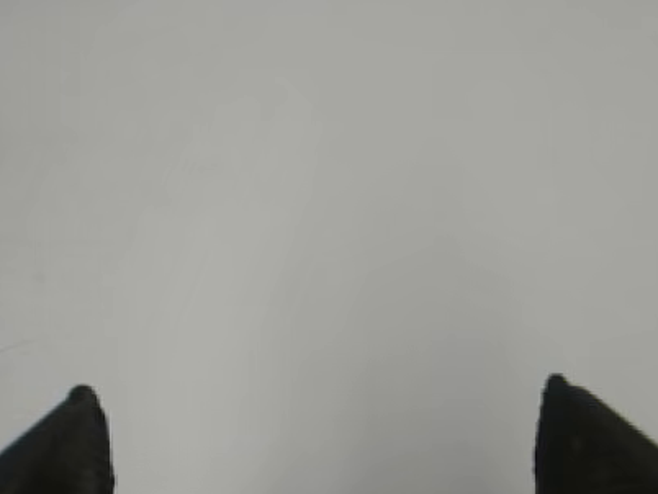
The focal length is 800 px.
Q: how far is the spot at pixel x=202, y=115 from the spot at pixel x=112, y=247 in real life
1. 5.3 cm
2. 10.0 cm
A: 2
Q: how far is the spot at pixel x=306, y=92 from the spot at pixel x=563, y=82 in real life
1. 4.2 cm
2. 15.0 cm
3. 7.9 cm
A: 2
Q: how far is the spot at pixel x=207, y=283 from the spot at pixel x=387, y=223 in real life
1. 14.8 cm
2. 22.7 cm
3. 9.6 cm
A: 3
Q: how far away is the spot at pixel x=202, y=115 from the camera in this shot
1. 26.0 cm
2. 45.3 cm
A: 2
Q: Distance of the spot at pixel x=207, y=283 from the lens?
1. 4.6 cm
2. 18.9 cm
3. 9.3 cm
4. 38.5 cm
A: 4
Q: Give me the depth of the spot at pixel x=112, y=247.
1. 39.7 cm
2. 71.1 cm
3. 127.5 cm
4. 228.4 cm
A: 1
